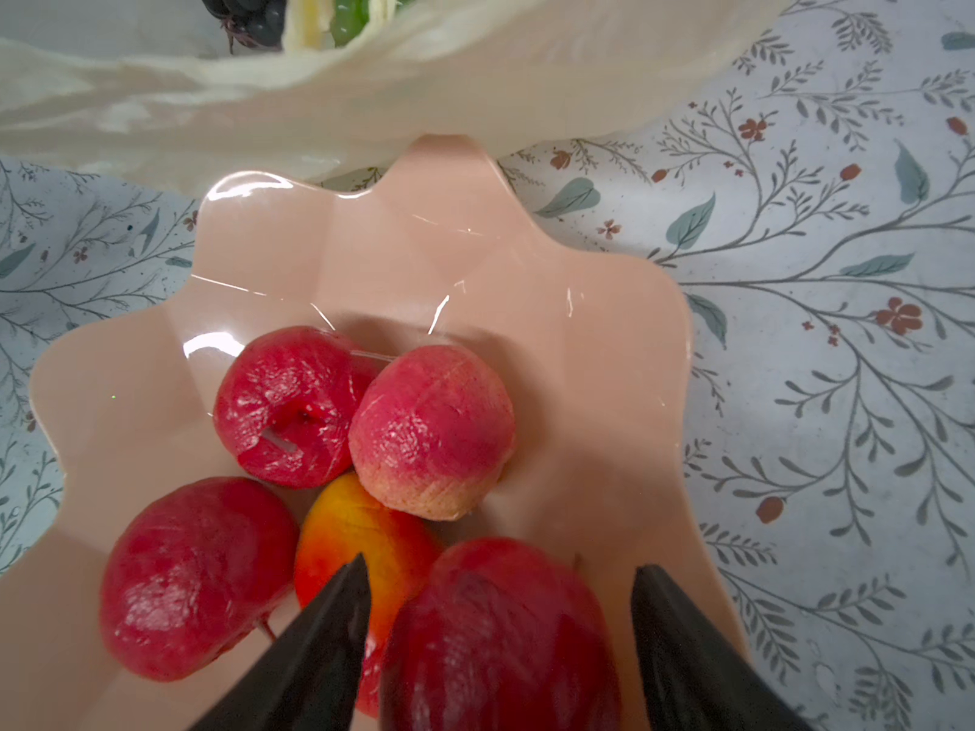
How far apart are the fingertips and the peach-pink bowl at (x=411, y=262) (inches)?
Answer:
5.4
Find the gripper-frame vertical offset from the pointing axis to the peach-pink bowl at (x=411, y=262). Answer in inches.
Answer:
up 1.6
